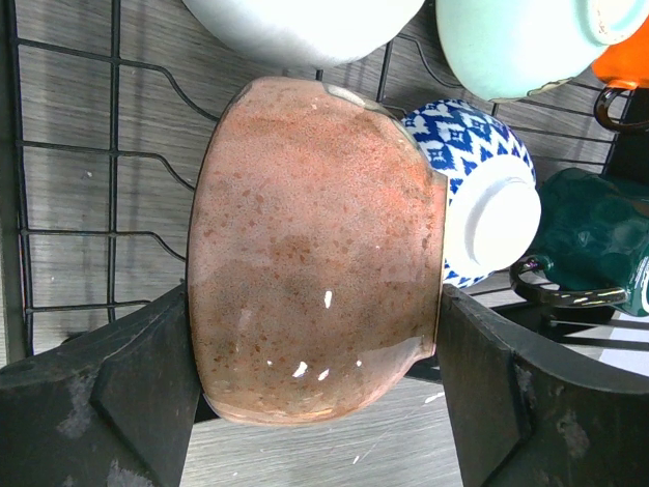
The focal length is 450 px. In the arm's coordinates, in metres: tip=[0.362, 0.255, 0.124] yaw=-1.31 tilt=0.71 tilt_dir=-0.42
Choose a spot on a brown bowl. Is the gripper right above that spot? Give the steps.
Brown bowl: pixel (317, 232)
Going straight down, the gripper lands at: (321, 290)
Error right in the image ≈ -0.013 m
Error up in the image ≈ 0.030 m
Image right, in the arm's axes = (cos(yaw), sin(yaw)) = (cos(-1.31), sin(-1.31)) = (0.258, -0.966)
Image up, in the arm's axes = (-sin(yaw), cos(yaw)) = (0.966, 0.258)
Move = error right × image right + error up × image up = -0.013 × (0.258, -0.966) + 0.030 × (0.966, 0.258) = (0.026, 0.020) m
Goal = tip + move = (0.362, 0.255) + (0.026, 0.020) = (0.388, 0.275) m
Length of the move = √(0.026² + 0.020²) = 0.033 m
Lined up (within 0.02 m)? 0.033 ≥ 0.02, so no
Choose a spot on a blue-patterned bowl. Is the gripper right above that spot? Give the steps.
Blue-patterned bowl: pixel (473, 149)
Going straight down, the gripper lands at: (321, 290)
Error right in the image ≈ 0.110 m
Error up in the image ≈ 0.033 m
Image right, in the arm's axes = (cos(yaw), sin(yaw)) = (cos(-1.31), sin(-1.31)) = (0.258, -0.966)
Image up, in the arm's axes = (-sin(yaw), cos(yaw)) = (0.966, 0.258)
Move = error right × image right + error up × image up = 0.110 × (0.258, -0.966) + 0.033 × (0.966, 0.258) = (0.060, -0.098) m
Goal = tip + move = (0.362, 0.255) + (0.060, -0.098) = (0.422, 0.157) m
Length of the move = √(0.060² + (-0.098)²) = 0.115 m
Lined up (within 0.02 m)? 0.115 ≥ 0.02, so no
